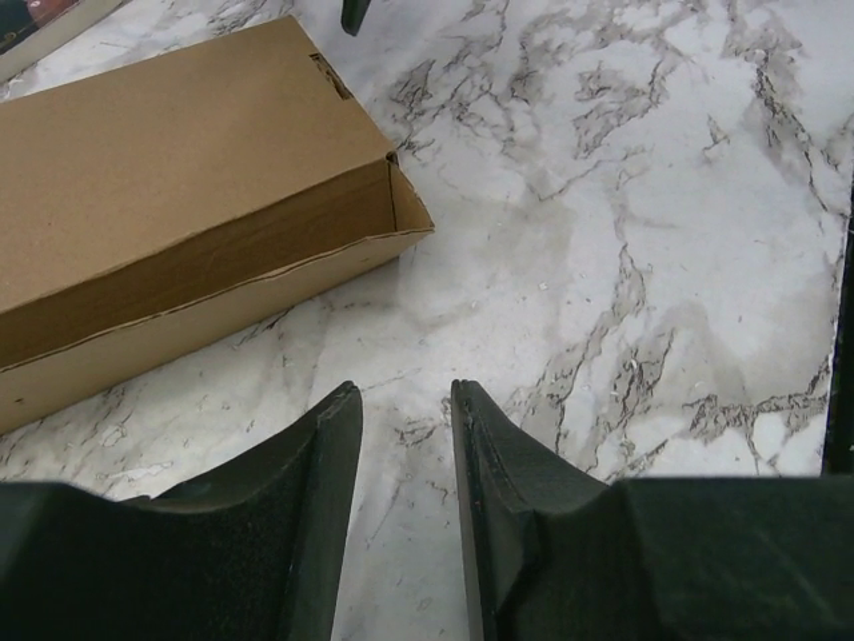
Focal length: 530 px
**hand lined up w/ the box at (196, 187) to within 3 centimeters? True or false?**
False

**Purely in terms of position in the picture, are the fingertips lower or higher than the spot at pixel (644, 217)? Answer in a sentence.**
The fingertips are lower in the picture.

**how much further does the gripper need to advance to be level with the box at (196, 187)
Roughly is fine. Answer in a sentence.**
In the pointing direction, the distance still to close between the jaws and the box at (196, 187) is 5 centimeters.

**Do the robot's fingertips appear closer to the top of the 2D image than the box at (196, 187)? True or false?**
False.

